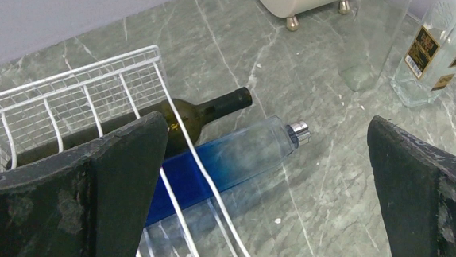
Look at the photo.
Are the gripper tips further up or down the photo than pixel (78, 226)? Up
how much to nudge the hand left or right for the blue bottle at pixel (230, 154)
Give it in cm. Left: 5.3 cm
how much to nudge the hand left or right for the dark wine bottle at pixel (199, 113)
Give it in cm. Left: 10.3 cm
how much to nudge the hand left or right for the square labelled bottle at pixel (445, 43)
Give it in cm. Right: 21.8 cm
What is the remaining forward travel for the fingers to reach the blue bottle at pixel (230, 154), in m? 0.105 m
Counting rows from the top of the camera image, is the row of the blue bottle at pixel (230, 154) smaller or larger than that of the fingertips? Larger
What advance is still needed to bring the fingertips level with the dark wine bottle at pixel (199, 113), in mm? 172 mm
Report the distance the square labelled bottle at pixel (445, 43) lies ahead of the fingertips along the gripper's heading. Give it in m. 0.240 m
